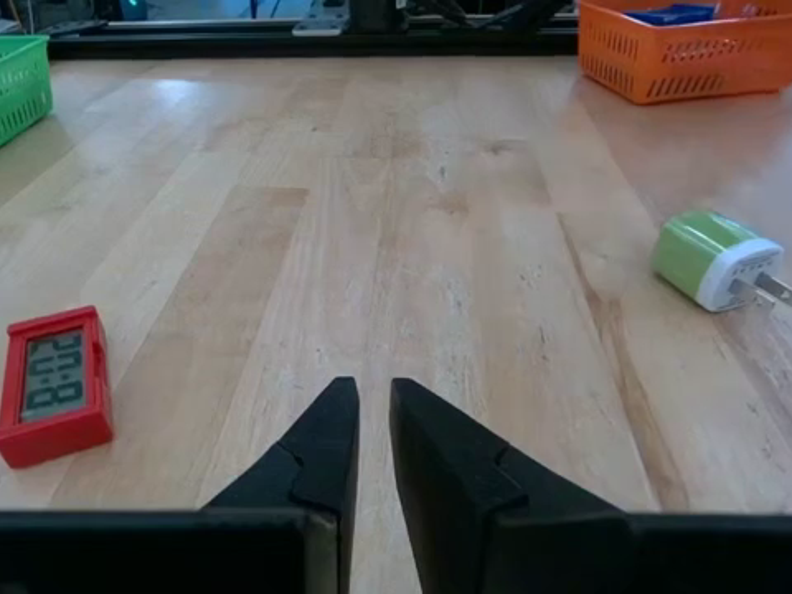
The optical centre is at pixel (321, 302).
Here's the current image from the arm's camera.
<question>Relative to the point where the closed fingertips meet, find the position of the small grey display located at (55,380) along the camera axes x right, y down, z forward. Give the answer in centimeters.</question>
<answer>[-10.6, 0.9, 8.2]</answer>
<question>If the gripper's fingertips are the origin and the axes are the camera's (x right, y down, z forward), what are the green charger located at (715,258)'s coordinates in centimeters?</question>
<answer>[14.4, -3.7, 9.7]</answer>
